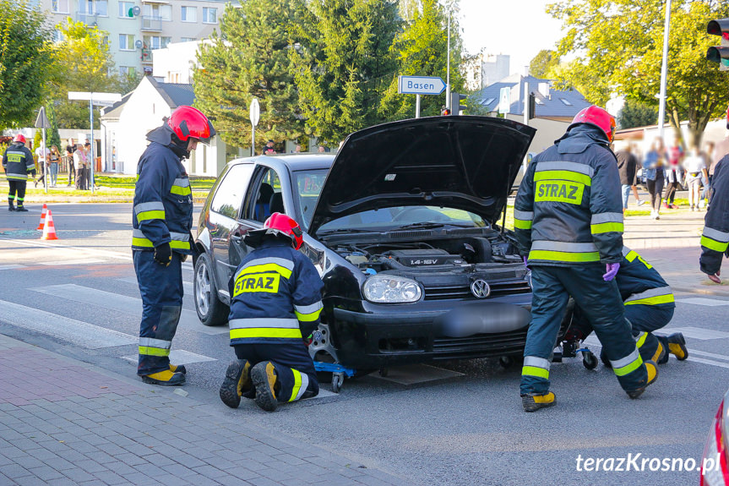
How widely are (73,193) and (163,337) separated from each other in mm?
27107

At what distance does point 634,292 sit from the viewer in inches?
241

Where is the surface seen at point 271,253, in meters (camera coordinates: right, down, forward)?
(-0.63, 0.07, 5.61)

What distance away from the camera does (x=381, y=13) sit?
127 feet

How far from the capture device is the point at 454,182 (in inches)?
280

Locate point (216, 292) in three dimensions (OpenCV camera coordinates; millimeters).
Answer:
(-1434, 475, 8094)

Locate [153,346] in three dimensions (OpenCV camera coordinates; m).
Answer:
(-1.55, 0.76, 6.13)

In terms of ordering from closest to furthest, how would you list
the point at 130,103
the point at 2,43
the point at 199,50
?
the point at 2,43
the point at 199,50
the point at 130,103

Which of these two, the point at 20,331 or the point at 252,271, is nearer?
the point at 252,271

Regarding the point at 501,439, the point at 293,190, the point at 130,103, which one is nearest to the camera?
the point at 501,439

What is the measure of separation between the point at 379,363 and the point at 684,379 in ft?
7.66

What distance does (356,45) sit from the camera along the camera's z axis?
3853 cm

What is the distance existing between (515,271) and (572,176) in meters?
1.10

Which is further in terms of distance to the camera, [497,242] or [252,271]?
[497,242]

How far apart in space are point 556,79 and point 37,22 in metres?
24.7

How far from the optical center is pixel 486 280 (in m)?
6.02

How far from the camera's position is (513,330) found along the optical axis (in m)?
5.98

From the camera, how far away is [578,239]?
533cm

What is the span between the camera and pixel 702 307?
31.7 feet

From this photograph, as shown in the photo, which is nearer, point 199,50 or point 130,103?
point 199,50

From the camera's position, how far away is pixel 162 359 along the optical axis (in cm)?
616

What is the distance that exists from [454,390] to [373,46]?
112ft

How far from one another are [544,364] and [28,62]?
23.8 m
